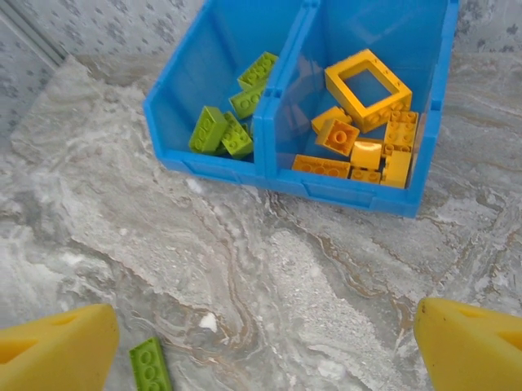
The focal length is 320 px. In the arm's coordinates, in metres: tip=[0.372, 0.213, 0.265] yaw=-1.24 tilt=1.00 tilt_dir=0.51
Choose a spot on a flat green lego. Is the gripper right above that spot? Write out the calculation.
Flat green lego: at (149, 365)
Where the gripper would land: (335, 360)
Offset right in the picture ≈ -0.190 m
Offset up in the picture ≈ 0.000 m
Picture right, in the arm's axes = (cos(yaw), sin(yaw)) = (cos(-1.24), sin(-1.24)) = (0.325, -0.946)
Picture up, in the arm's axes = (-sin(yaw), cos(yaw)) = (0.946, 0.325)
Move = offset right × picture right + offset up × picture up = -0.190 × (0.325, -0.946) + 0.000 × (0.946, 0.325) = (-0.062, 0.180) m
New position = tip + move = (0.372, 0.213) + (-0.062, 0.180) = (0.310, 0.393) m
Length of the move = √((-0.062)² + 0.180²) = 0.190 m
Lined up (within 0.02 m)? 0.190 ≥ 0.02, so no
